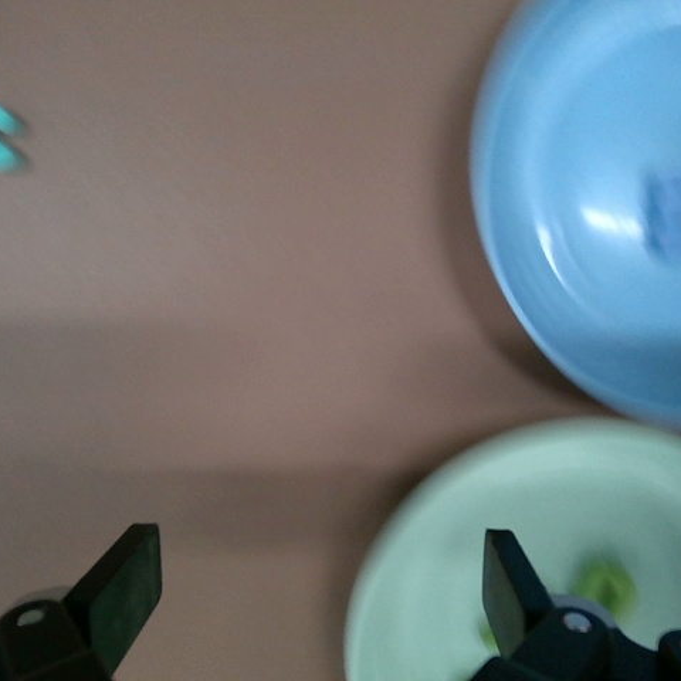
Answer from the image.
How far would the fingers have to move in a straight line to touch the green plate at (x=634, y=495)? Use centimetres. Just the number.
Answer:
15.6
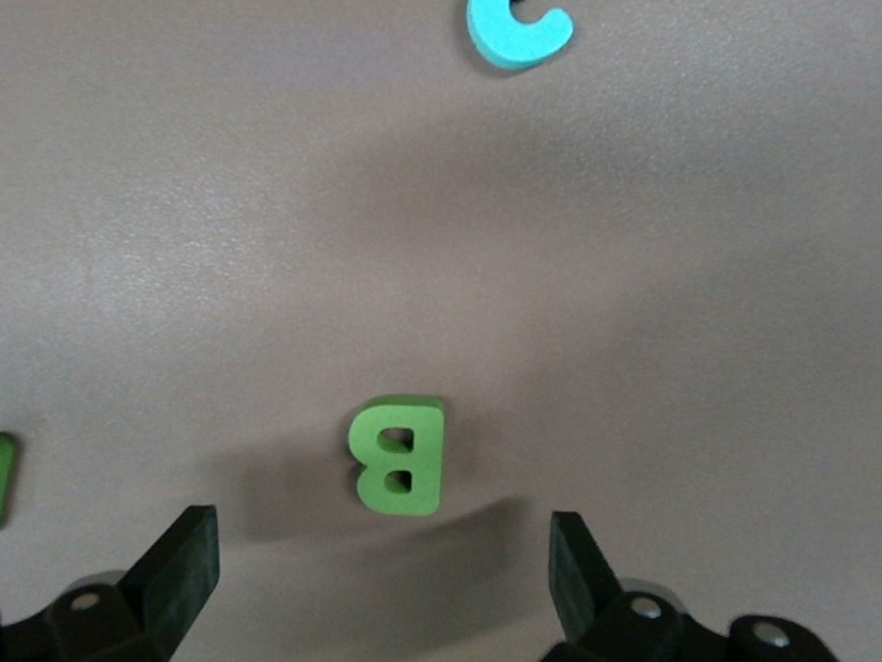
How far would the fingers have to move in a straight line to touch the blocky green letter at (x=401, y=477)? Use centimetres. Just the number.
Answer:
2.1
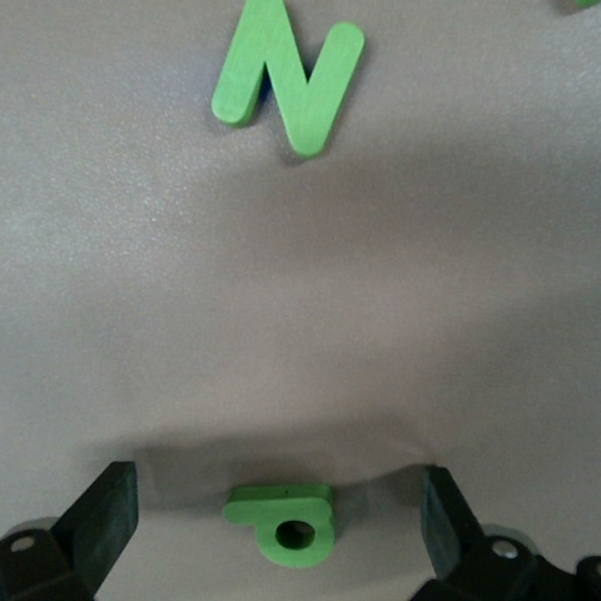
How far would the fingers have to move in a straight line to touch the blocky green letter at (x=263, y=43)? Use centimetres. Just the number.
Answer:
13.4
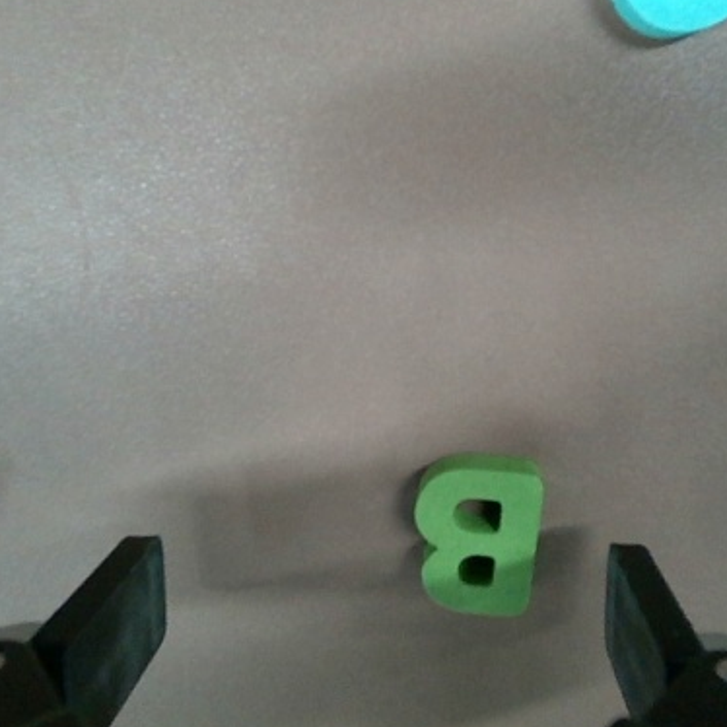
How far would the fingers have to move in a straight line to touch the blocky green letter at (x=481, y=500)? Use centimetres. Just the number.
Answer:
2.9
